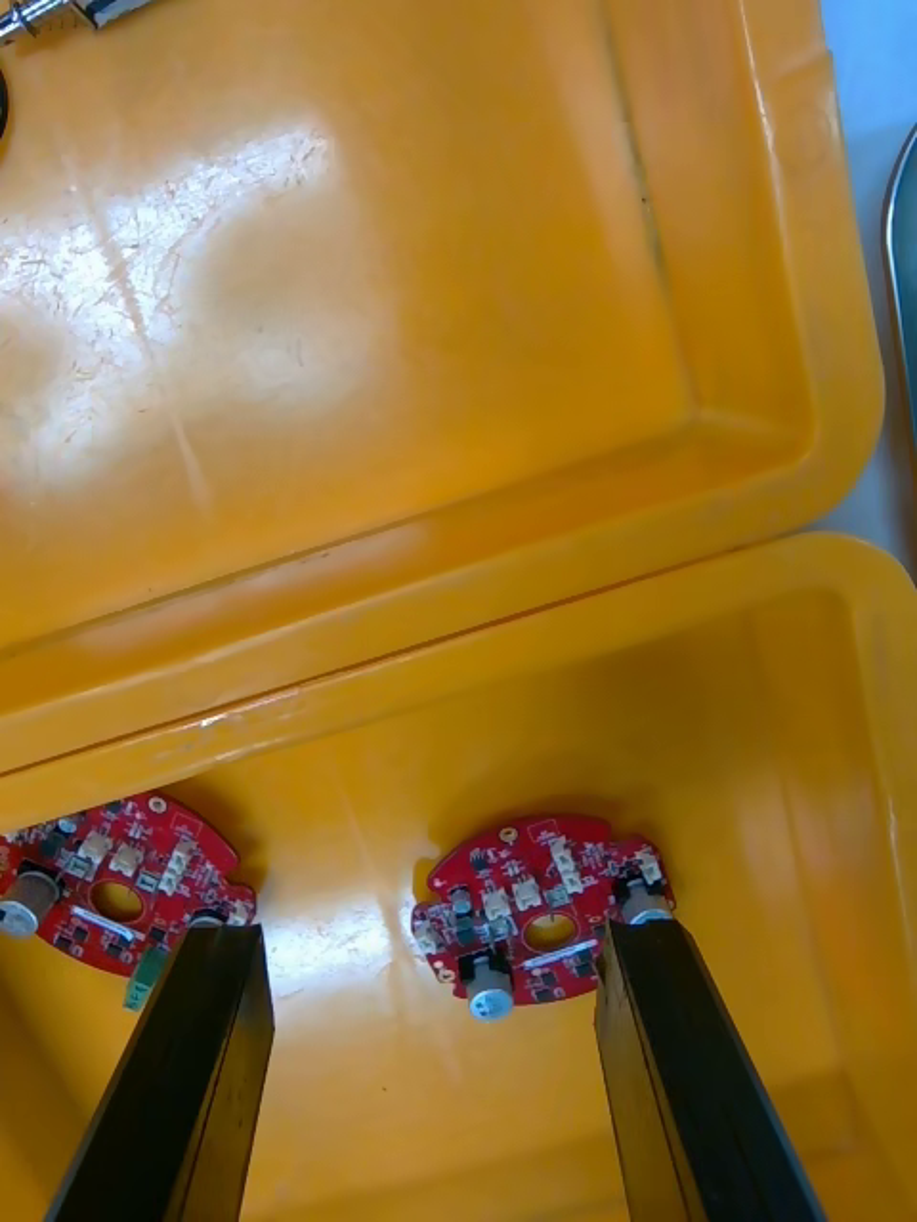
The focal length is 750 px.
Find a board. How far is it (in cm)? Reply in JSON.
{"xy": [539, 905], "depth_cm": 26.0}
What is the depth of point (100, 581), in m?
0.24
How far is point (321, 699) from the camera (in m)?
0.18
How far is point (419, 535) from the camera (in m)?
0.21
